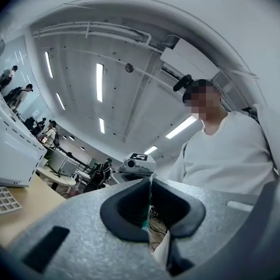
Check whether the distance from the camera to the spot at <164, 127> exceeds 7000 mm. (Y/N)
N
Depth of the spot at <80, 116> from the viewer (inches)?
Its depth is about 206.8 in.
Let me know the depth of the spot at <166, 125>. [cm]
About 322.4 cm.
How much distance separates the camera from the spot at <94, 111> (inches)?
Maybe 173.3 in.
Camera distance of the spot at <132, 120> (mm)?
Roughly 3682 mm from the viewpoint.
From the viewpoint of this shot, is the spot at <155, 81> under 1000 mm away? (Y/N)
N
